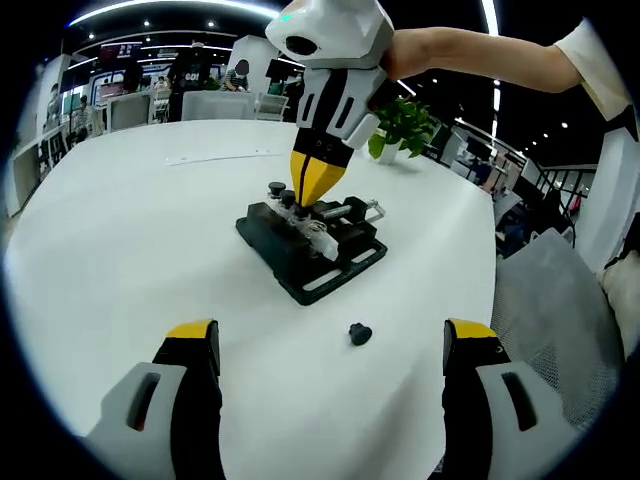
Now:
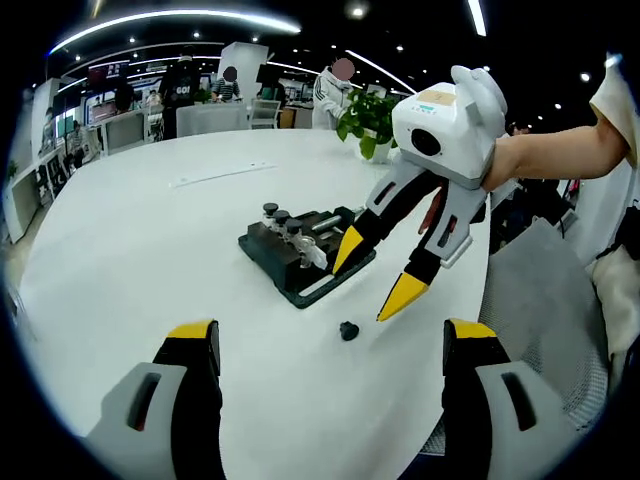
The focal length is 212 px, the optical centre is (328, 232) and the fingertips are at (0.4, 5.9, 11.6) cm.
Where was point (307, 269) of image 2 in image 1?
[314, 259]
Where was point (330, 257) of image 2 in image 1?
[341, 248]
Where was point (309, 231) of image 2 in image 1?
[318, 216]
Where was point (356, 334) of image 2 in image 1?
[368, 338]
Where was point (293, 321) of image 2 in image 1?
[297, 318]
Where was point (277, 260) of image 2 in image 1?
[280, 246]
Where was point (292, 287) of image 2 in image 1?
[295, 280]
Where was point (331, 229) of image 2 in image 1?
[338, 220]
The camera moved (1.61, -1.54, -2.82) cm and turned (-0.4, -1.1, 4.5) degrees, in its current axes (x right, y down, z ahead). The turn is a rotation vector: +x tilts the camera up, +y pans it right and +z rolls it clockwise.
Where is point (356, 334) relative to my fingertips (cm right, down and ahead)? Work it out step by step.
Same point in image 1: (368, 338)
Lens distortion: too large to triangulate
Estimated depth ≈ 18.6 cm
Right of the camera ≈ 2.7 cm
Down from the camera ≈ 9.9 cm
From the fingertips = (right, down, depth) − fingertips = (2.7, 9.9, 18.6) − (0.4, 5.9, 11.6) = (2.3, 4.0, 7.0) cm
Would closing now pinch that exact spot? no
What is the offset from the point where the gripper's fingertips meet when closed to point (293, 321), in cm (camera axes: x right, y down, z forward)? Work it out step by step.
Same point in image 1: (297, 318)
Lens distortion: too large to triangulate
Estimated depth ≈ 19.4 cm
Right of the camera ≈ -3.4 cm
Down from the camera ≈ 8.9 cm
From the fingertips = (right, down, depth) − fingertips = (-3.4, 8.9, 19.4) − (0.4, 5.9, 11.6) = (-3.8, 3.0, 7.8) cm
Would closing now pinch that exact spot? no
